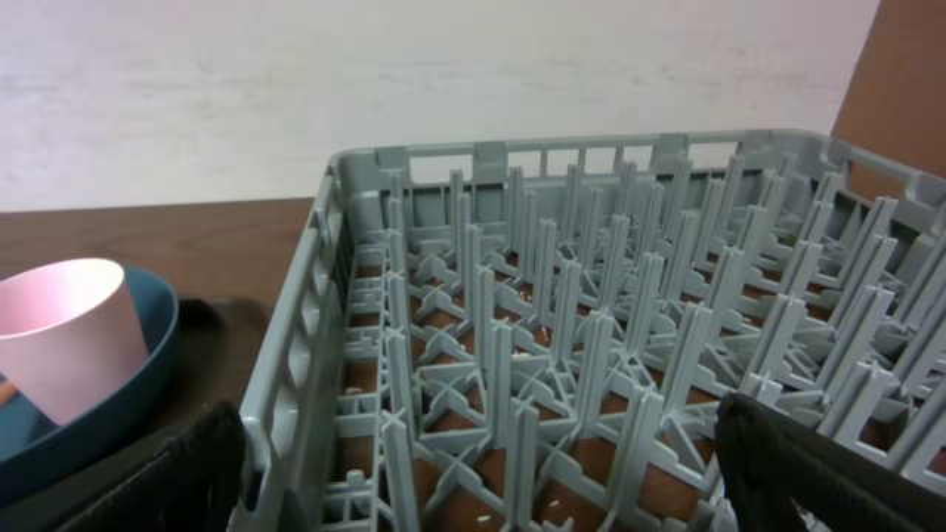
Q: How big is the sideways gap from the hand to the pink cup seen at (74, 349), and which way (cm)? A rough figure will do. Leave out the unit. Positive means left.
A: 21
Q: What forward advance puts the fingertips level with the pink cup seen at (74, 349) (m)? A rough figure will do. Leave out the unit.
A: 0.14
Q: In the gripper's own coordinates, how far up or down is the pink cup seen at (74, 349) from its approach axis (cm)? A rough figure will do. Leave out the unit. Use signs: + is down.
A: 8
